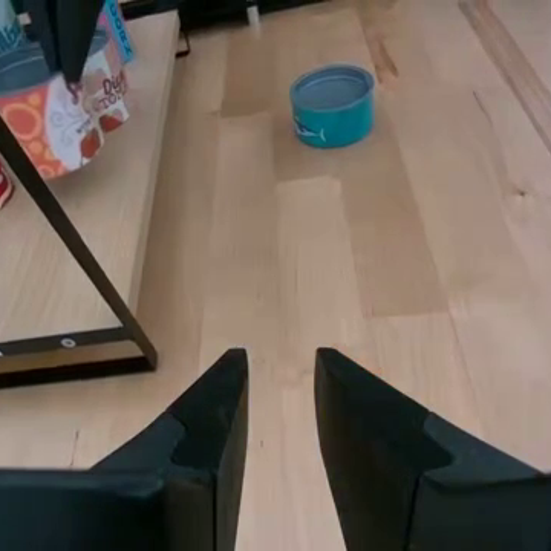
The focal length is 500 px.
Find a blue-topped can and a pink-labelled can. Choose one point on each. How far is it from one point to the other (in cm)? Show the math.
Blue-topped can: at (331, 94), depth ≈ 38.7 cm
Pink-labelled can: at (103, 77), depth ≈ 35.9 cm
Difference in the image plane ≈ 17.1 cm
Depth difference = 38.7 - 35.9 = 2.8 cm
Total distance = √(difference in the image plane² + depth difference²) = √(17.1² + 2.8²) = 17.3 cm
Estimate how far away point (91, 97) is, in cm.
36.0
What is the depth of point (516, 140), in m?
0.350
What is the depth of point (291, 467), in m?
0.244
